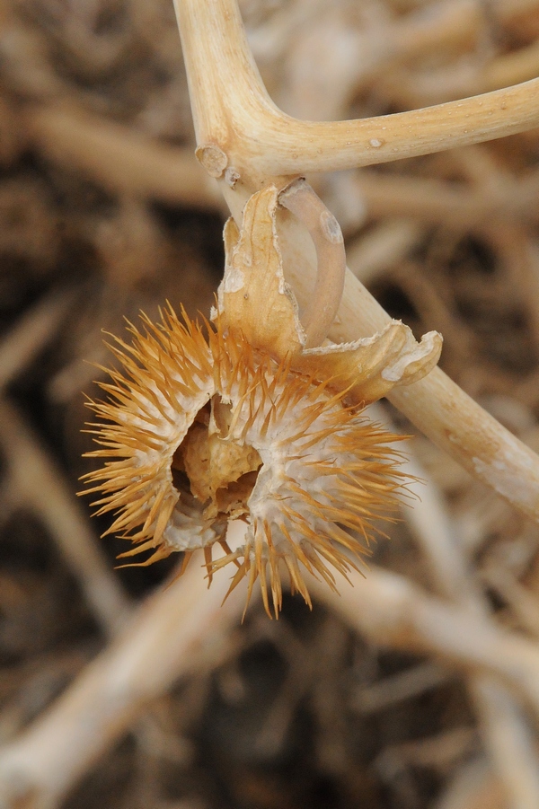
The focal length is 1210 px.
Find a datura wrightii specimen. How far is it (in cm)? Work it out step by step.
Location: (258, 420)
Endpoints: (211, 575), (312, 190)
Apparent span = √((312 - 211)² + (575 - 190)²) = 398 px
True span ≈ 5.2 cm
Distance = focal length · true span / apparent span = 1210 · 5.2 / 398 = 15.8 cm
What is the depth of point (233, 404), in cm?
15.9
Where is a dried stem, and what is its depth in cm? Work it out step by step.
Location: (325, 259)
Endpoints: (304, 180), (322, 342)
Apparent span = √((322 - 304)² + (342 - 180)²) = 163 px
True span ≈ 2.1 cm
Distance = focal length · true span / apparent span = 1210 · 2.1 / 163 = 15.6 cm
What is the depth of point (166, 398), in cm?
16.0
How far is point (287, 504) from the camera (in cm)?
15.4
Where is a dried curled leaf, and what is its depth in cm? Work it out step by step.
Location: (283, 326)
Endpoints: (225, 249), (410, 383)
Apparent span = √((410 - 225)² + (383 - 249)²) = 228 px
True span ≈ 3.0 cm
Distance = focal length · true span / apparent span = 1210 · 3.0 / 228 = 15.9 cm
